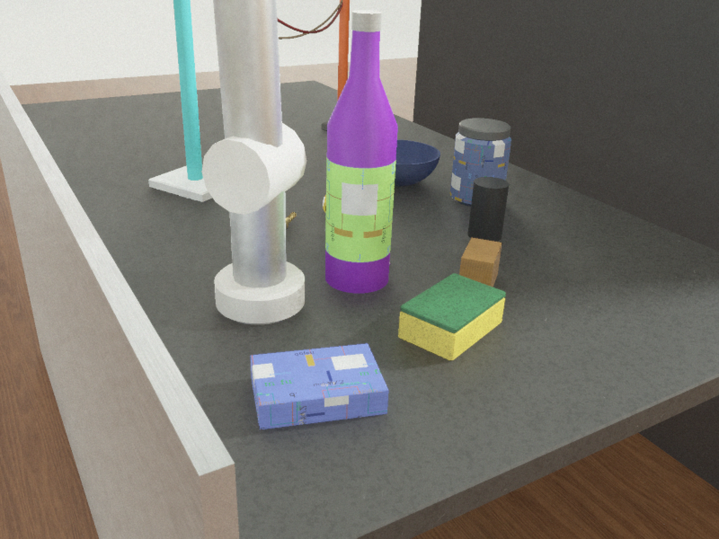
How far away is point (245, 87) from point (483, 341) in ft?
1.125

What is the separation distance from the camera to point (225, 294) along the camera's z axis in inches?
28.03

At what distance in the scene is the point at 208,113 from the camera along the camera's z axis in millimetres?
1489

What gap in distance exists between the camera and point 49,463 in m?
1.409

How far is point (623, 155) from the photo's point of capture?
1.441 m

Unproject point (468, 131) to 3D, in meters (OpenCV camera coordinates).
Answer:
(0.159, -0.201, 1.001)

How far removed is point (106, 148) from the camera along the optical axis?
1.242 metres

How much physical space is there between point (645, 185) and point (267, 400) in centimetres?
110.9

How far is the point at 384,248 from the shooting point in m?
0.778

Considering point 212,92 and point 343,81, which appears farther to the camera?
point 212,92

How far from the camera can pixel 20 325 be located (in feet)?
6.140

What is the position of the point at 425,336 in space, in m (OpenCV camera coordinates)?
(0.065, 0.066, 0.679)

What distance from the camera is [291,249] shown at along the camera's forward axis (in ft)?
2.914

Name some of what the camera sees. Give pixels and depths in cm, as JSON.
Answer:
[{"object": "jar", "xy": [478, 154], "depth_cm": 100.3}, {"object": "block", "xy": [481, 260], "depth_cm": 77.5}, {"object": "cylinder", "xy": [488, 208], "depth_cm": 90.7}, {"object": "box", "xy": [317, 385], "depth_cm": 58.5}]

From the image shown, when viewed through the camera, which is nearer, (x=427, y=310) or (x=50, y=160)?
(x=427, y=310)

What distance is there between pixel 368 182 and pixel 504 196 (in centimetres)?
25.4

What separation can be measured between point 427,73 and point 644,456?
3.810 feet

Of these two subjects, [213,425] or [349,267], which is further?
[349,267]
